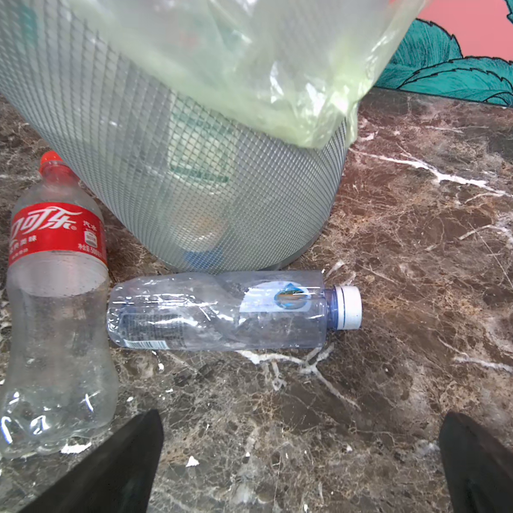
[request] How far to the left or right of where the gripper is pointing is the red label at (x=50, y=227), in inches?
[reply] 7.2in to the left
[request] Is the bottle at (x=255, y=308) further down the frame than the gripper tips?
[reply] no
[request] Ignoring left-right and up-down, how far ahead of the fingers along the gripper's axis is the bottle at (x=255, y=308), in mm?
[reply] 105mm
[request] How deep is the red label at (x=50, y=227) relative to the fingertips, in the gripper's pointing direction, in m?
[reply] 0.145m
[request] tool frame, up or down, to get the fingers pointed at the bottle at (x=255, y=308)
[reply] down
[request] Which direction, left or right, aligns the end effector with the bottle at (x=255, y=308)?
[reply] left
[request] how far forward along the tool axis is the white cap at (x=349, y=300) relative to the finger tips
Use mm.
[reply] 118mm
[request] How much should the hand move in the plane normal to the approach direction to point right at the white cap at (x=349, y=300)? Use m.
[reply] 0.040m to the right, 0.031m down
